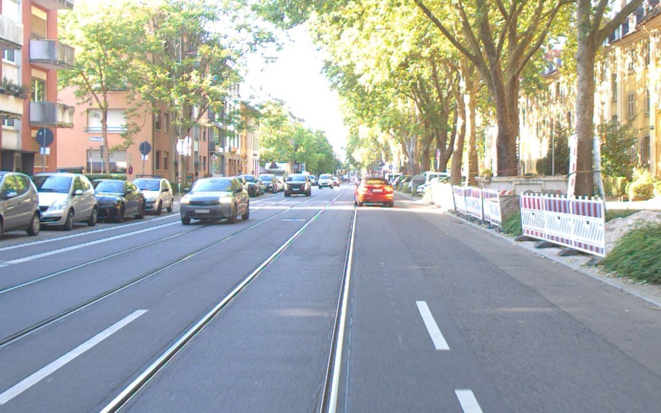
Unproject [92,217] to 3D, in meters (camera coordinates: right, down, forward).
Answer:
(-7.50, 0.33, 28.47)

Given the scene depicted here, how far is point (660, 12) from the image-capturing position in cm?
4836

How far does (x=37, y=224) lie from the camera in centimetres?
2367

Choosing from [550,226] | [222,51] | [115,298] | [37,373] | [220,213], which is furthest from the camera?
[222,51]

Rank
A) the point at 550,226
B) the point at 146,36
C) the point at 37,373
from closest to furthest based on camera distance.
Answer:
the point at 37,373
the point at 550,226
the point at 146,36

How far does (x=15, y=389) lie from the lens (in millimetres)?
6510

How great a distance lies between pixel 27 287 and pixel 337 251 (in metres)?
6.86

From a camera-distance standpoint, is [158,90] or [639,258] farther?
[158,90]

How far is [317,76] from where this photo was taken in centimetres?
6512

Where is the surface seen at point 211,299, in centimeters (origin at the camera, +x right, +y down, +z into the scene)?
(-146, 109, 1104)

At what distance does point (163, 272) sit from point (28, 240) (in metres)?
9.32

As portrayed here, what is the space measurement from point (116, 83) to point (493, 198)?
121 feet

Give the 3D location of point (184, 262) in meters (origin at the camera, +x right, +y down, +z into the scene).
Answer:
(-2.55, 0.94, 15.78)

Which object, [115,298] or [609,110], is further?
[609,110]

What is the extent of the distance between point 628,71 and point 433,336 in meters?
53.5

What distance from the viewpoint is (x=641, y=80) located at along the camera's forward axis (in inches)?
2170

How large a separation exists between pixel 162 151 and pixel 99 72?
1189cm

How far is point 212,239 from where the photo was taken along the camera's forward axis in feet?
70.5

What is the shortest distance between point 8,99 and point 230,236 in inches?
679

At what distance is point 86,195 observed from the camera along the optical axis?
27616 millimetres

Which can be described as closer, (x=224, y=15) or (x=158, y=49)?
(x=158, y=49)

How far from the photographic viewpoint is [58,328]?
905 cm

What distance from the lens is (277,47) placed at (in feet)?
217
